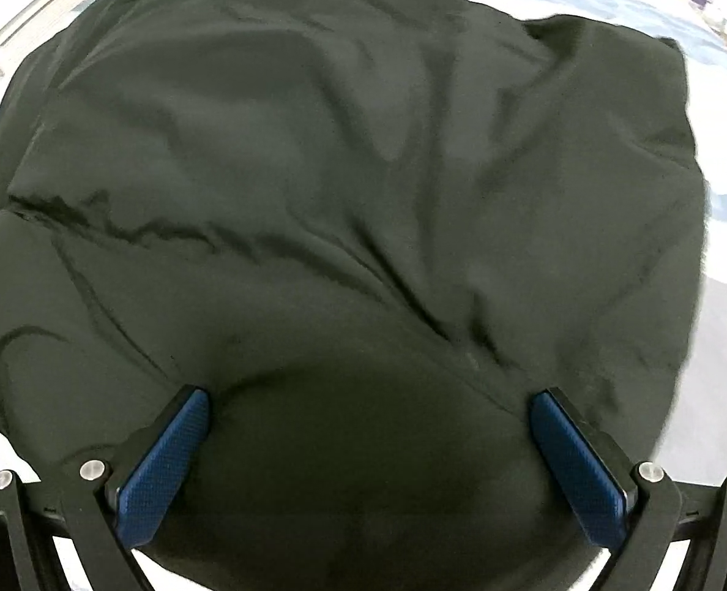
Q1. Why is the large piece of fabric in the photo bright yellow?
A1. The large piece of fabric is not bright yellow; it is a dark, blackish-green colour.

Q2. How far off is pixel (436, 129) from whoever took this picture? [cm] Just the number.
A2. 12.0

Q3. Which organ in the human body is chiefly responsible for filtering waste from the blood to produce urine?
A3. The kidney is the organ chiefly responsible for filtering waste from the blood to produce urine.

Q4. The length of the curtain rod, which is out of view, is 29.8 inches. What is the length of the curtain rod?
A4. The curtain rod is 29.8 inches long.

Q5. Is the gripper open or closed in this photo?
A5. The gripper is open, with its two fingers spread well apart.

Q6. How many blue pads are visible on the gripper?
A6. Two blue pads.

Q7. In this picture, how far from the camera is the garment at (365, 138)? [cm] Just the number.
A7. 12.0

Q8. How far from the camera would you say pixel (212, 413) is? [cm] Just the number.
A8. 10.9

